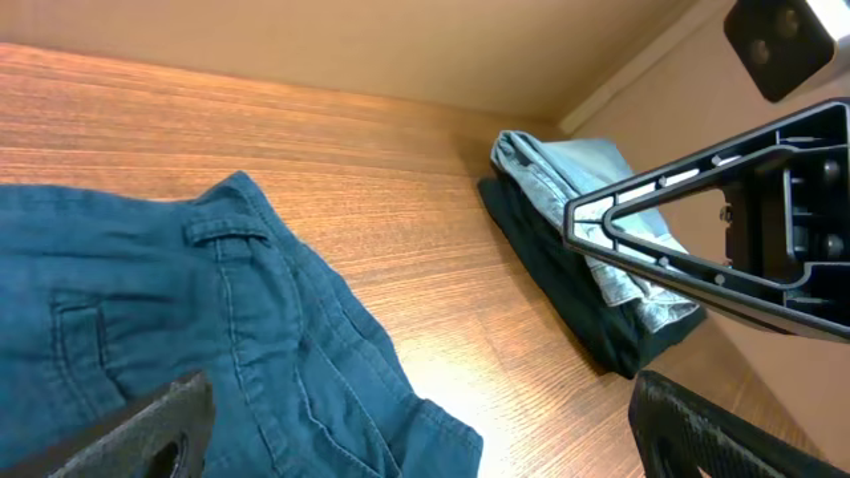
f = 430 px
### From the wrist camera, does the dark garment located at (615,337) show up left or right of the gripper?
Right

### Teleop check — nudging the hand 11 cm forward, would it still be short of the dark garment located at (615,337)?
Yes

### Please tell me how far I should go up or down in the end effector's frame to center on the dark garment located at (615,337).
19.5 cm down

